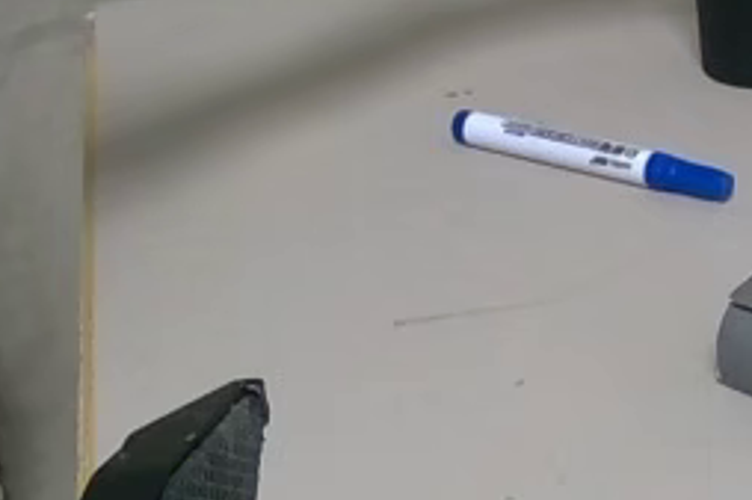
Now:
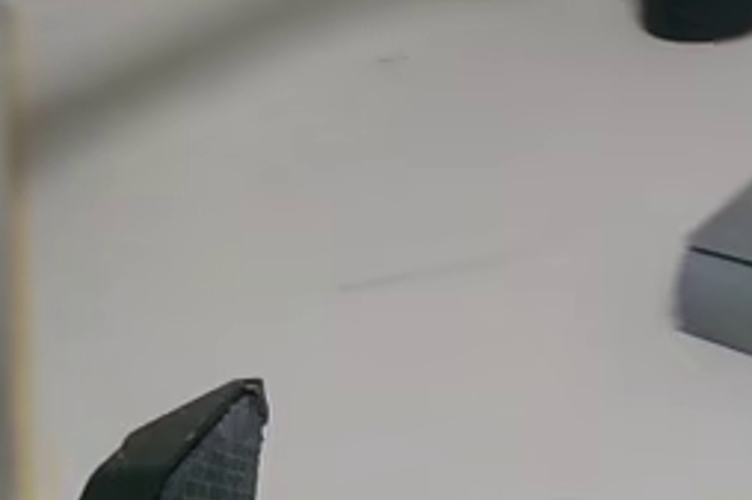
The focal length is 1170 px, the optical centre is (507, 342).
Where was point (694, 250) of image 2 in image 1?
[737, 306]
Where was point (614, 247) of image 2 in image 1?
[661, 295]
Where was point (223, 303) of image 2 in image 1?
[281, 332]
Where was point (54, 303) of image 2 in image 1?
[121, 323]
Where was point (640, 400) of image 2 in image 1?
[677, 452]
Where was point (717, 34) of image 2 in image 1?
out of view
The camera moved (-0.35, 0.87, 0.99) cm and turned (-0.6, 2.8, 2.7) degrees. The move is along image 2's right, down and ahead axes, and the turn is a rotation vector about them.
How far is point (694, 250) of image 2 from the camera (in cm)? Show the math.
Match in image 1: (737, 306)
Lens distortion: small
With the camera's turn undone = (737, 306) rotated by (0.6, -2.8, -2.7) degrees = (676, 285)
Shift in y = 285 - 250 = 35 px
Pixels from centre = 285 - 342 = -57 px
Depth = (focal length · move down - pixels from centre · move ahead) / shift = (1170 · 0.87 - (-57) · 0.99) / 35 = (1017.9 - (-56.43)) / 35 = 1074.33 / 35 = 30.7 cm
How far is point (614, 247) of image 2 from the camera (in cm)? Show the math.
Match in image 1: (661, 295)
Lens distortion: small
With the camera's turn undone = (661, 295) rotated by (0.6, -2.8, -2.7) degrees = (601, 277)
Shift in y = 277 - 247 = 30 px
Pixels from centre = 277 - 342 = -65 px
Depth = (focal length · move down - pixels from centre · move ahead) / shift = (1170 · 0.87 - (-65) · 0.99) / 30 = (1017.9 - (-64.35)) / 30 = 1082.25 / 30 = 36.1 cm
